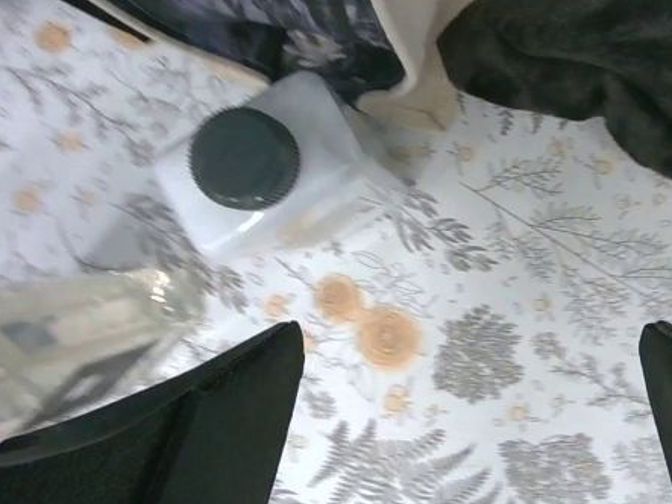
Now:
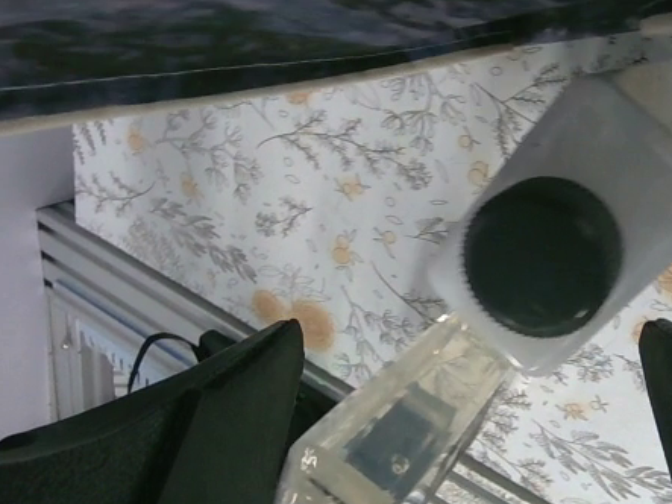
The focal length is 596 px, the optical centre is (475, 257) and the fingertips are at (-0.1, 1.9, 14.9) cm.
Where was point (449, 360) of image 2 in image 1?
[101, 306]
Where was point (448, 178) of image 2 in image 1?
[171, 165]
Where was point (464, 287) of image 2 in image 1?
[182, 174]
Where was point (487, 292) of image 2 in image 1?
[203, 168]
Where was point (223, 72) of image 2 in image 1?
out of view
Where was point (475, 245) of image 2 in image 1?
[203, 139]
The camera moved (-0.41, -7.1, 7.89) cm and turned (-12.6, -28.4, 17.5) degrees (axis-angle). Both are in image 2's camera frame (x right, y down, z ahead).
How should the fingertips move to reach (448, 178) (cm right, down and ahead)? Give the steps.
Same point in image 1: (171, 165)
Lens distortion: small
Without the rotation = (171, 165) rotated by (12.6, 28.4, -17.5) degrees = (449, 91)
Disparity in y = 91 - 178 = -87 px
Pixels from centre = 91 - 257 = -166 px
Depth = (focal length * move down - pixels from centre * move ahead) / disparity = (596 * (-7.1) - (-166) * 7.89) / (-87) = (-4231.6 - (-1309.74)) / (-87) = -2921.86 / (-87) = 33.6 cm
Right of the camera = (x - centre x) * depth / focal length = (448 - 475) * 33.6 / 596 = -1.5 cm
Down from the camera = (y - centre y) * depth / focal length = (178 - 257) * 33.6 / 596 = -4.5 cm
From the fingertips = (right, down, depth) - fingertips = (-1.5, -4.5, 33.6) - (-0.1, 1.9, 14.9) = (-1.4, -6.4, 18.7) cm
Between the fingers? no
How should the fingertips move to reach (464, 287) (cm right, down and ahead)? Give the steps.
Same point in image 1: (182, 174)
Lens distortion: small
Without the rotation = (182, 174) rotated by (12.6, 28.4, -17.5) degrees = (461, 95)
Disparity in y = 95 - 287 = -192 px
Pixels from centre = 95 - 257 = -162 px
Depth = (focal length * move down - pixels from centre * move ahead) / disparity = (596 * (-7.1) - (-162) * 7.89) / (-192) = (-4231.6 - (-1278.18)) / (-192) = -2953.42 / (-192) = 15.4 cm
Right of the camera = (x - centre x) * depth / focal length = (464 - 475) * 15.4 / 596 = -0.3 cm
Down from the camera = (y - centre y) * depth / focal length = (287 - 257) * 15.4 / 596 = 0.8 cm
From the fingertips = (right, down, depth) - fingertips = (-0.3, 0.8, 15.4) - (-0.1, 1.9, 14.9) = (-0.2, -1.1, 0.5) cm
Between the fingers? maybe
